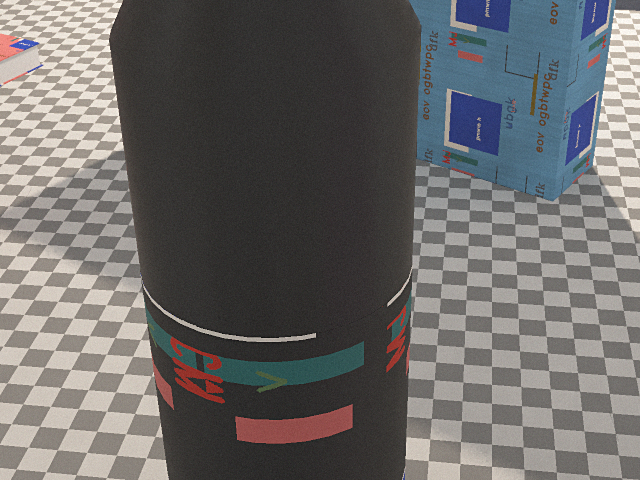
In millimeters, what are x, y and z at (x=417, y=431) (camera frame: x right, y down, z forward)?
(46, 91, 480)

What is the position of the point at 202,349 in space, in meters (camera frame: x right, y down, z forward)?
(-0.035, 0.033, 0.300)

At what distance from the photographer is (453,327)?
549 millimetres

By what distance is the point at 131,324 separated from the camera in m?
0.557

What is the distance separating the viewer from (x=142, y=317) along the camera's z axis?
56.2cm

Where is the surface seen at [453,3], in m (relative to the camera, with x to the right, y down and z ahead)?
(0.085, -0.150, 0.641)

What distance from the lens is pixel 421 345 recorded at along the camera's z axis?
1.759ft

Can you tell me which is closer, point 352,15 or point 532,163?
point 352,15

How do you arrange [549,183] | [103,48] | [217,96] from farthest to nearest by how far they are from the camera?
[103,48] > [549,183] > [217,96]

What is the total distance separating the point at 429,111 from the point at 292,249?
43.3 centimetres

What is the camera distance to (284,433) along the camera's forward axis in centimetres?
31.1

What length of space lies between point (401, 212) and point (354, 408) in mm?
65

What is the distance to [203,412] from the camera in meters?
0.315

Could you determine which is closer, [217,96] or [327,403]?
[217,96]

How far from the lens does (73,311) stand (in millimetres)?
568

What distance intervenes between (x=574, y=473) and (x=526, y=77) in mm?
273

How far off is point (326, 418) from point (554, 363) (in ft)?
0.794

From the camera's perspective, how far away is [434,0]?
649mm

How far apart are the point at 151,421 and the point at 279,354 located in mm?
215

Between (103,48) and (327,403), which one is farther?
(103,48)

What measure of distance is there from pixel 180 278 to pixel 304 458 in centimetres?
7.3

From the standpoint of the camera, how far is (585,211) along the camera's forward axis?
2.135 feet

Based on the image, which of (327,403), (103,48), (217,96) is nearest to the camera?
(217,96)
